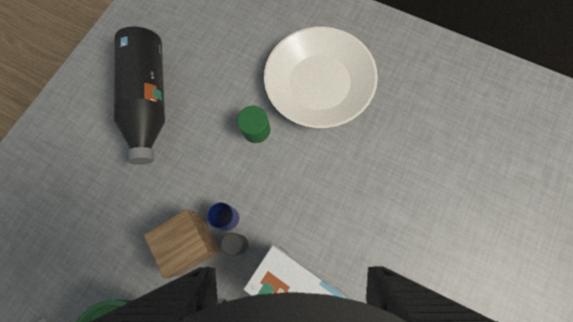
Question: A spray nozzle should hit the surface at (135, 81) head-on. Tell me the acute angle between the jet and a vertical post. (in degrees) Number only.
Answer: 16

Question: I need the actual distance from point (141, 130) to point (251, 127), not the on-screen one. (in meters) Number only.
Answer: 0.13

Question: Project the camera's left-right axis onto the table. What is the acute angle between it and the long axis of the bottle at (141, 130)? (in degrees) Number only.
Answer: 82

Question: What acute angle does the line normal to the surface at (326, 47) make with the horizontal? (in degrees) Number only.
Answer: 59

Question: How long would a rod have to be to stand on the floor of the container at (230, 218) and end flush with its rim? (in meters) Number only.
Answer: 0.03

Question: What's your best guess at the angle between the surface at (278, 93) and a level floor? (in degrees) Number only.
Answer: 34

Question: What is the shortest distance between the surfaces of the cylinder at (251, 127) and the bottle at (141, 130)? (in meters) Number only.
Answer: 0.10

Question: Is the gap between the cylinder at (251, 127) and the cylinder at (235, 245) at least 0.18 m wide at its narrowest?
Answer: no

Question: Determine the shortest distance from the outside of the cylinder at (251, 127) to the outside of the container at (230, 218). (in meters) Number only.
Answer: 0.09

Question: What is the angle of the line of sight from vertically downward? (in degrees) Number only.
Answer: 15

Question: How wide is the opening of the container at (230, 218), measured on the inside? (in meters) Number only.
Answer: 0.03

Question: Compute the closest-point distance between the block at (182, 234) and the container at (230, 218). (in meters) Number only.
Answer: 0.01

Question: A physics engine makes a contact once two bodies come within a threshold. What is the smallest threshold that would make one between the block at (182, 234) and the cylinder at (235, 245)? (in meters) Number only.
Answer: 0.01

